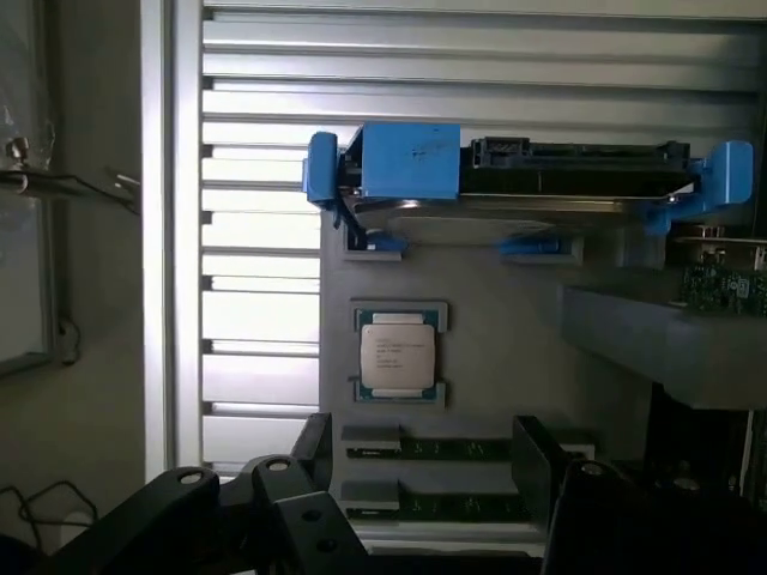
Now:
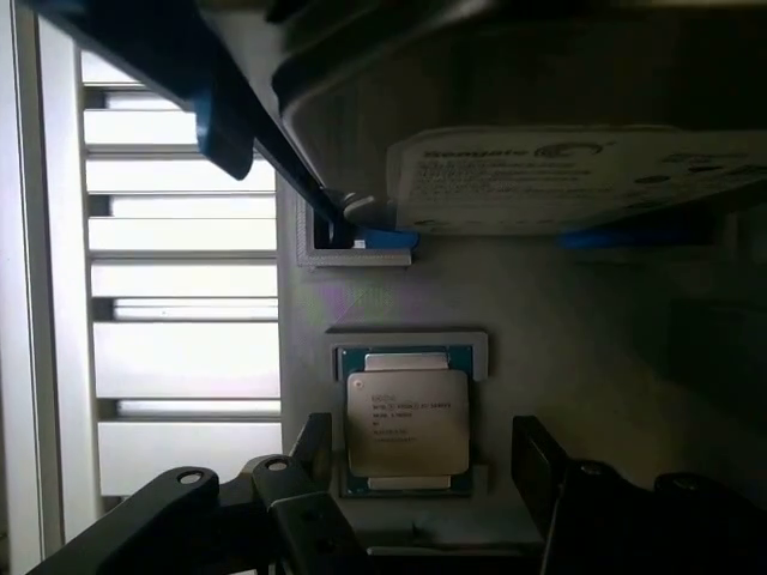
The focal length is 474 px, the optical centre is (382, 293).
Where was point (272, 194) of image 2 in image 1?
[318, 214]
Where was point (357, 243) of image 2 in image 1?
[370, 246]
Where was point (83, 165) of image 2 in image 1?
[200, 192]
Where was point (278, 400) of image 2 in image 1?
[317, 343]
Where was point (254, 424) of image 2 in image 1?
[301, 359]
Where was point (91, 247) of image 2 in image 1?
[203, 244]
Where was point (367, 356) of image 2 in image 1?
[374, 315]
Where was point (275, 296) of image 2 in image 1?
[317, 277]
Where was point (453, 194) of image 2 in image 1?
[417, 229]
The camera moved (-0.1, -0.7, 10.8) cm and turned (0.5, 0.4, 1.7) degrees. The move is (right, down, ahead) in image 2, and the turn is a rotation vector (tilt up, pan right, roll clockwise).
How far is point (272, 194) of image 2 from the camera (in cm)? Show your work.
Same point in image 1: (318, 214)
Lens distortion: small
Without the rotation = (318, 214) rotated by (-0.5, -0.4, -1.7) degrees = (312, 220)
Shift in x = 312 - 272 = 40 px
Pixels from centre = 312 - 382 = -70 px
Depth = (focal length × move right - pixels from centre × move ahead) / shift = (474 × (-0.1) - (-70) × 10.8) / 40 = (-47.4 - (-756)) / 40 = 708.6 / 40 = 17.7 cm
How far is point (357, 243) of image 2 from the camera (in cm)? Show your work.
Same point in image 1: (370, 246)
Lens distortion: small
Without the rotation = (370, 246) rotated by (-0.5, -0.4, -1.7) degrees = (365, 251)
Shift in x = 365 - 357 = 8 px, too small to triangulate
Depth ≈ 16.5 cm
